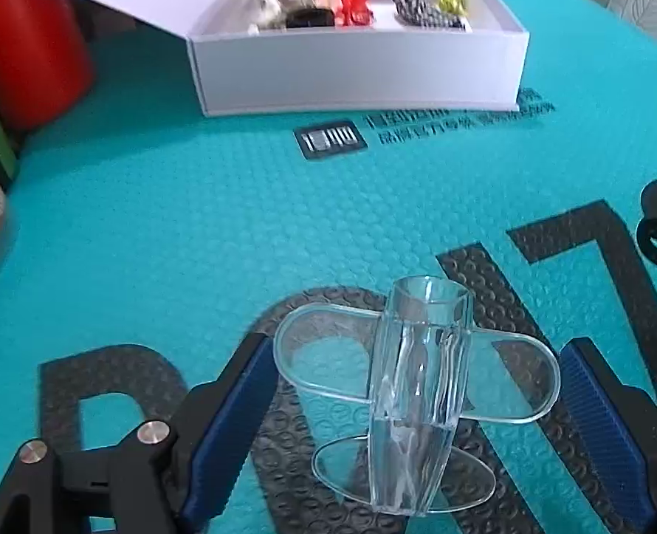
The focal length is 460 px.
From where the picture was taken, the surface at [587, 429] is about 0.088 metres away.
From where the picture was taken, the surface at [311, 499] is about 0.142 metres away.
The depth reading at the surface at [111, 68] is 0.371 metres.
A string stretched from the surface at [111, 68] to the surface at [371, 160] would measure 0.295 metres.
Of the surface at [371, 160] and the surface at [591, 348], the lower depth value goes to the surface at [591, 348].
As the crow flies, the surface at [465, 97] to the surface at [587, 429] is 0.246 metres.
